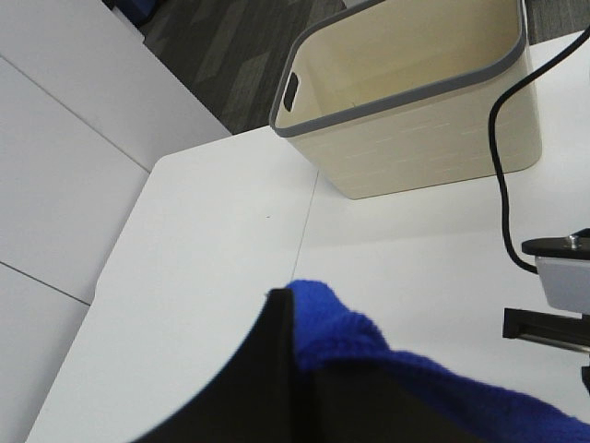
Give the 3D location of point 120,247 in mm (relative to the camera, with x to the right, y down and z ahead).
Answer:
(-437, 117, 1155)

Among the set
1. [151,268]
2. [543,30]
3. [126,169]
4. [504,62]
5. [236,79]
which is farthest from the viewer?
[236,79]

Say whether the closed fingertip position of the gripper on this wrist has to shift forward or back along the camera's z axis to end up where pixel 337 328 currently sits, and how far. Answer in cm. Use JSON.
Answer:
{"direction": "back", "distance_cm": 2.8}

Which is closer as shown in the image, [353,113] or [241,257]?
[353,113]

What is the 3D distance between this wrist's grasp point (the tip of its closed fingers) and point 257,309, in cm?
67.8

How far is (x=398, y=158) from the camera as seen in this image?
66.8 centimetres

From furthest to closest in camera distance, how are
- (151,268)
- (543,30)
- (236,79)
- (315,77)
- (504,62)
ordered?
(236,79)
(543,30)
(151,268)
(315,77)
(504,62)

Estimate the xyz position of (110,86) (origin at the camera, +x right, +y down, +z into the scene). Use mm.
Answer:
(-502, -315, 1255)

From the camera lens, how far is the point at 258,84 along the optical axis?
2.77 metres

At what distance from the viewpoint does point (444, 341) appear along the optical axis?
1.878ft

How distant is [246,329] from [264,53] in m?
2.48

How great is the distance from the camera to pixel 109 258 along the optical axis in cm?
115.6

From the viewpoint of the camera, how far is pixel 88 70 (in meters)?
1.20

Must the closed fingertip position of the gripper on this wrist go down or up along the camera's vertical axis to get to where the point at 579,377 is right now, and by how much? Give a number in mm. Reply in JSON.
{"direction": "down", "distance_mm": 150}

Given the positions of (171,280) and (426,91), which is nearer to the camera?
(426,91)

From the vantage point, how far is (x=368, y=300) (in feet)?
2.19

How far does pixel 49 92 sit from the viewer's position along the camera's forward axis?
3.599 ft

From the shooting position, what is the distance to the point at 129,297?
1011 mm

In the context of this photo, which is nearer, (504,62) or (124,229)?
(504,62)

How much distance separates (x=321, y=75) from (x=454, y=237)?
0.38 metres

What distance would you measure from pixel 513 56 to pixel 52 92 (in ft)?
3.34

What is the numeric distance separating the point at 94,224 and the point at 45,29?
1.594ft

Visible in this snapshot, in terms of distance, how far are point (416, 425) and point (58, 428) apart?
104.4 centimetres

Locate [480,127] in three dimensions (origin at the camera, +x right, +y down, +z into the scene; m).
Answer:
(0.239, -0.094, 0.585)

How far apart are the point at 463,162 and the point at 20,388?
976 millimetres

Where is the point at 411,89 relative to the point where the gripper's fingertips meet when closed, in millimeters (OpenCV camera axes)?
(143, -166, 430)

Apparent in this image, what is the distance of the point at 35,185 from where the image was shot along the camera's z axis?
3.404 feet
